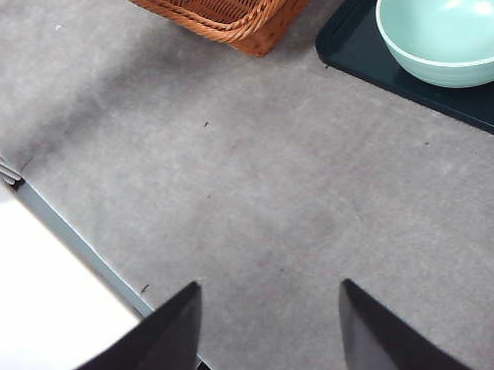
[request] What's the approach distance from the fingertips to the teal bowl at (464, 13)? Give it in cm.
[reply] Approximately 29.0 cm.
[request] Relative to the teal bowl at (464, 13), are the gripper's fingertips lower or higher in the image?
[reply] In the image, the gripper's fingertips appear lower than the teal bowl at (464, 13).
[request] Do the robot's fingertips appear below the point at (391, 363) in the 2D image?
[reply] No.
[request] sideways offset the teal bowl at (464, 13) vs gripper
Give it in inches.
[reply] About 6.2 in right.
